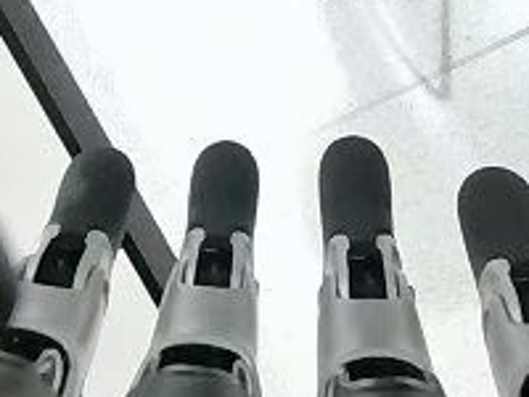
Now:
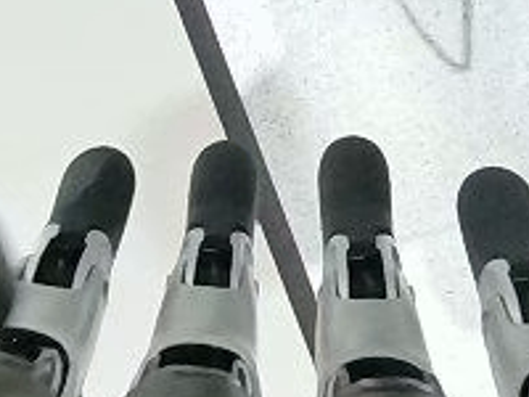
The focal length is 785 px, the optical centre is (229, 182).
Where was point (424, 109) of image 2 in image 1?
[232, 41]
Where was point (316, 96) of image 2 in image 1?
[133, 44]
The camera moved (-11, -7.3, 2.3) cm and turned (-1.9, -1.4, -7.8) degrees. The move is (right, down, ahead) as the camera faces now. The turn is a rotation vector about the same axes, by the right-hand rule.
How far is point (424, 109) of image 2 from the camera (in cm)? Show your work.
Match in image 1: (232, 41)
Lens distortion: small
Without the rotation = (232, 41) rotated by (1.9, 1.4, 7.8) degrees = (272, 17)
Parallax in x = 272 - 424 = -152 px
Pixels from centre = 272 - 229 = 43 px
Depth = (focal length * move right - pixels from centre * move ahead) / parallax = (785 * (-11) - 43 * 2.3) / (-152) = (-8635 - 98.9) / (-152) = -8733.9 / (-152) = 57.5 cm
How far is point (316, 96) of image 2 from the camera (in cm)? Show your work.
Match in image 1: (133, 44)
Lens distortion: small
Without the rotation = (133, 44) rotated by (1.9, 1.4, 7.8) degrees = (173, 7)
Parallax in x = 173 - 316 = -143 px
Pixels from centre = 173 - 229 = -56 px
Depth = (focal length * move right - pixels from centre * move ahead) / parallax = (785 * (-11) - (-56) * 2.3) / (-143) = (-8635 - (-128.8)) / (-143) = -8506.2 / (-143) = 59.5 cm
